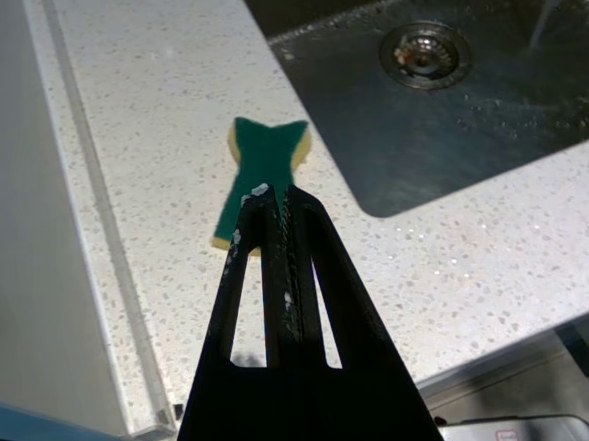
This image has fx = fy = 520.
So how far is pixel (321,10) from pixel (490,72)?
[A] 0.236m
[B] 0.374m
A
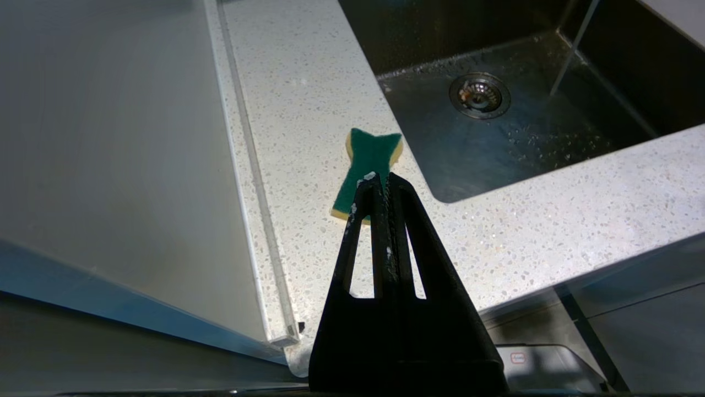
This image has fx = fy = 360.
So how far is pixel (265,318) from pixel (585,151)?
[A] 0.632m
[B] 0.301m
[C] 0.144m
A
